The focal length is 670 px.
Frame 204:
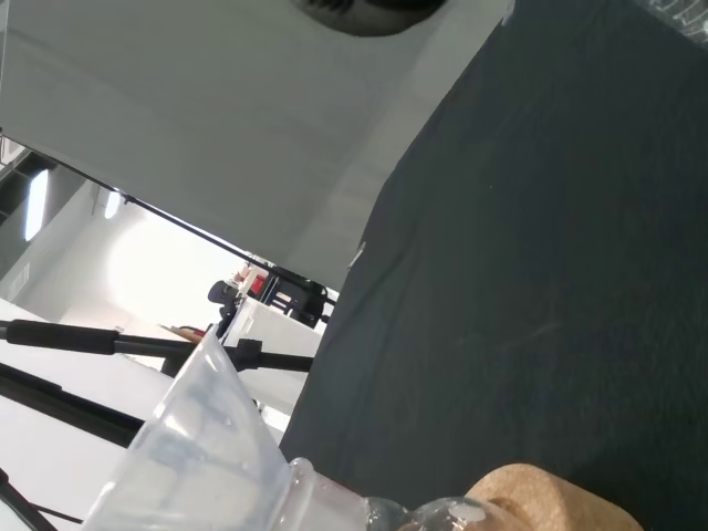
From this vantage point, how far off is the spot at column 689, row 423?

187 millimetres

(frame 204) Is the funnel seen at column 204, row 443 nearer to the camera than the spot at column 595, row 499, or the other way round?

The funnel seen at column 204, row 443

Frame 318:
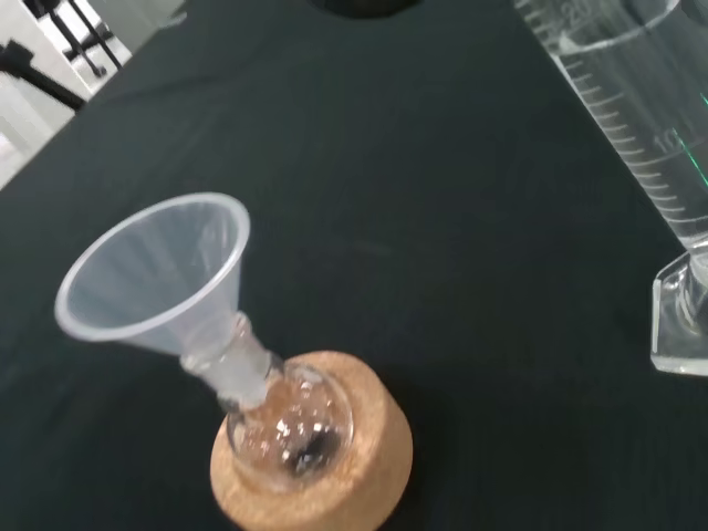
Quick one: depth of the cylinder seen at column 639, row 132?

193 millimetres

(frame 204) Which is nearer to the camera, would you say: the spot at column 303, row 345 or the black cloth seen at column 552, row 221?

The black cloth seen at column 552, row 221

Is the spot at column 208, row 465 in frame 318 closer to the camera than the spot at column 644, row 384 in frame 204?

No

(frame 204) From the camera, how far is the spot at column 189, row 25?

1547 millimetres

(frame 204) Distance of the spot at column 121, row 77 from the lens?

1688 millimetres

